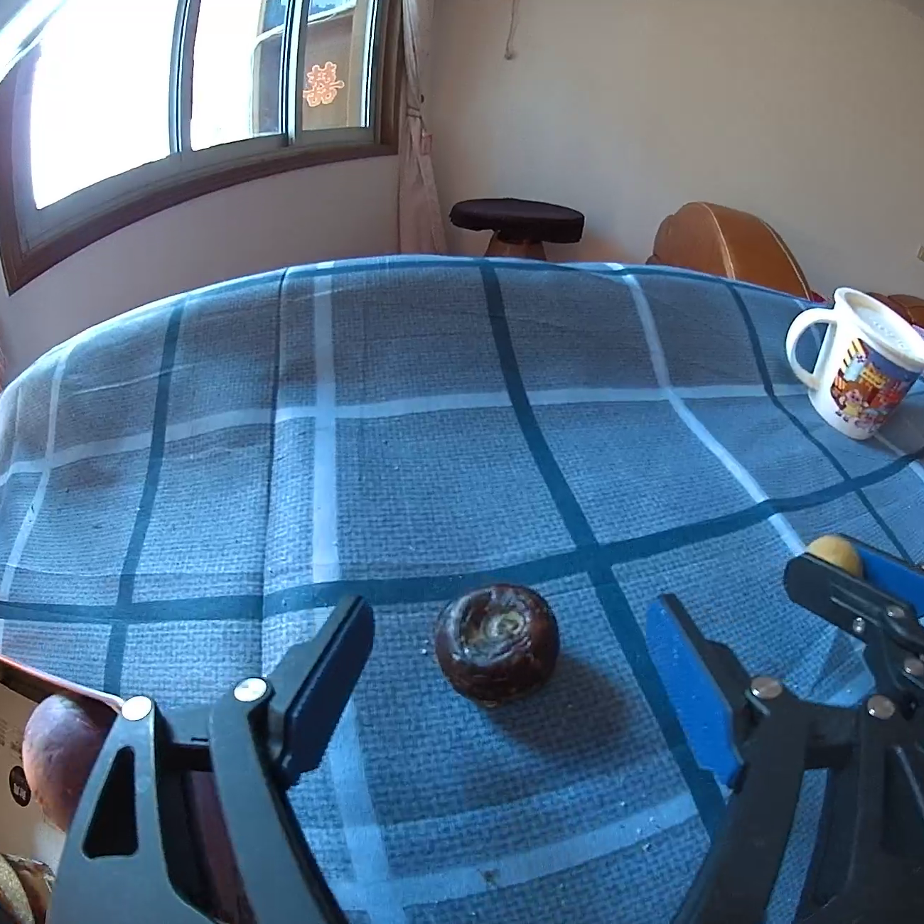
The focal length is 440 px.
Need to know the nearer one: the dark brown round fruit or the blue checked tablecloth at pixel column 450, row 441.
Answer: The dark brown round fruit.
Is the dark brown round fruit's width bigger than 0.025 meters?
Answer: Yes.
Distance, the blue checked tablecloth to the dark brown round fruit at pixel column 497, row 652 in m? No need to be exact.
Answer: About 0.12 meters.
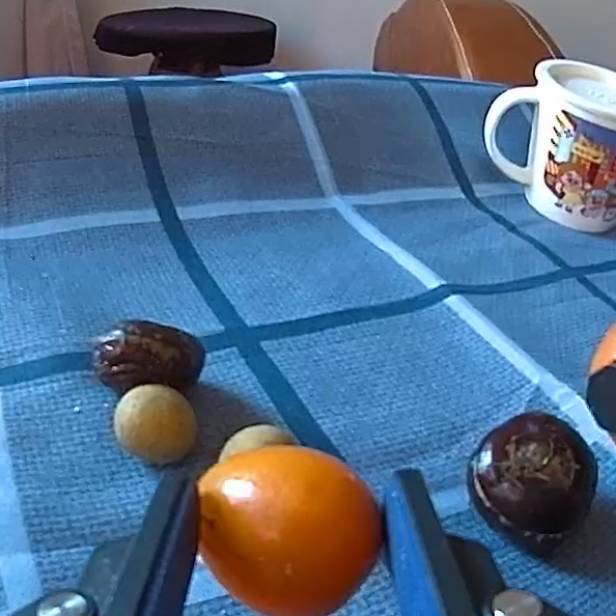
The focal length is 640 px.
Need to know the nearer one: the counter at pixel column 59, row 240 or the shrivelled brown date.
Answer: The shrivelled brown date.
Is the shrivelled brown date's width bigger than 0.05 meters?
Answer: No.
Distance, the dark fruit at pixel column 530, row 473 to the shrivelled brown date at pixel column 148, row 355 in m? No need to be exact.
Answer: About 0.13 meters.
